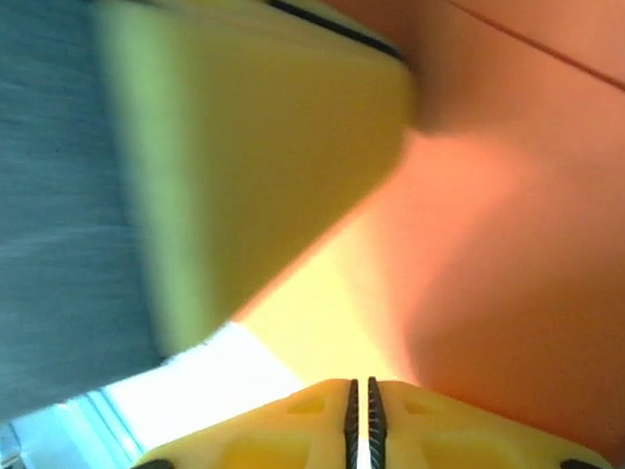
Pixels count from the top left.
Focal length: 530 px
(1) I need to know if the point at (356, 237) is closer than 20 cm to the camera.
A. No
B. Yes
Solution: B
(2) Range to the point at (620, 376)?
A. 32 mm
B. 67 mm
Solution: B
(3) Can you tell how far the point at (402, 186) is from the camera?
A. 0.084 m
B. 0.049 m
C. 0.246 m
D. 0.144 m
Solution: A
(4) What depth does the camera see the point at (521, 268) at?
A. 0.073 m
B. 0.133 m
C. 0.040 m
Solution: A
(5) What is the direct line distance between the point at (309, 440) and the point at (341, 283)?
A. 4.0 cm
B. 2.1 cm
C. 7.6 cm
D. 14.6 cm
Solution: A
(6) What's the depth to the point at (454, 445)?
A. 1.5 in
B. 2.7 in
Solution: B
